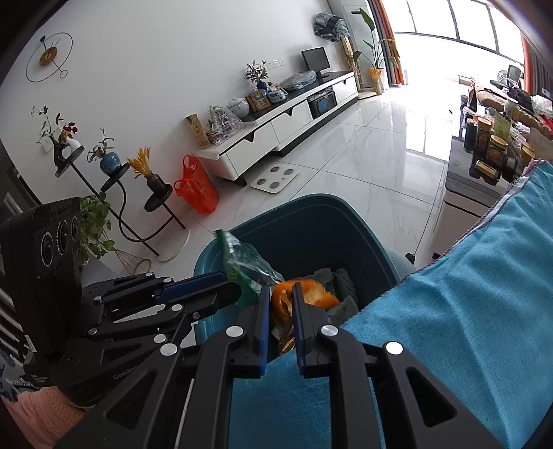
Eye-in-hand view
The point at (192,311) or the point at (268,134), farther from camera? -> the point at (268,134)
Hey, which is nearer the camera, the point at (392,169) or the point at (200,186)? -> the point at (392,169)
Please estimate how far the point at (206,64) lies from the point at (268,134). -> around 0.85 metres
